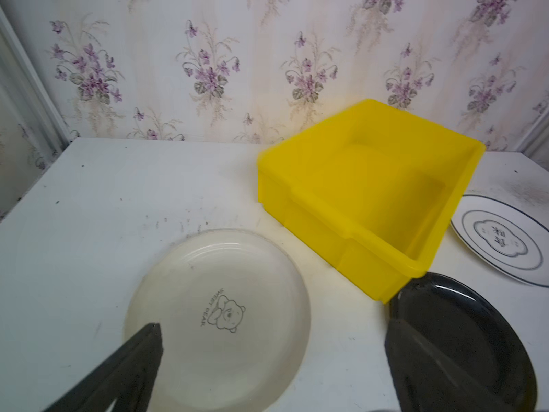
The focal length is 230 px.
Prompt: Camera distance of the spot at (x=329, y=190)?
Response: 44.1 centimeters

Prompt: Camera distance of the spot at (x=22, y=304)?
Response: 26.5 centimeters

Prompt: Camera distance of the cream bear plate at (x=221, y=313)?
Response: 27.5 centimeters

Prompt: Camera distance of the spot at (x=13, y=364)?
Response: 22.8 centimeters

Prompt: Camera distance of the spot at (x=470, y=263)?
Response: 36.2 centimeters

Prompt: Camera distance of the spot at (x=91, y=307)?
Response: 27.0 centimeters

